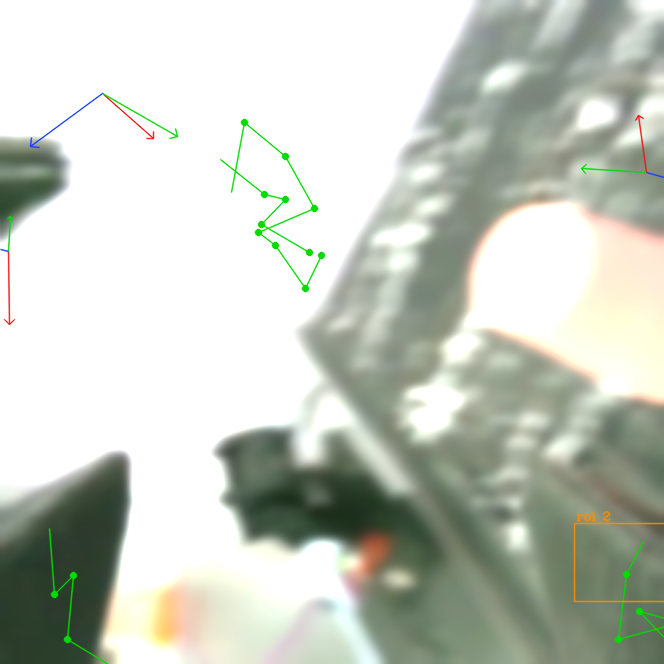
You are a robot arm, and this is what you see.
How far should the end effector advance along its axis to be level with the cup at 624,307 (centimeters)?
Approximately 14.4 cm
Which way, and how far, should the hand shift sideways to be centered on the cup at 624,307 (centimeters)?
Right 13.6 cm
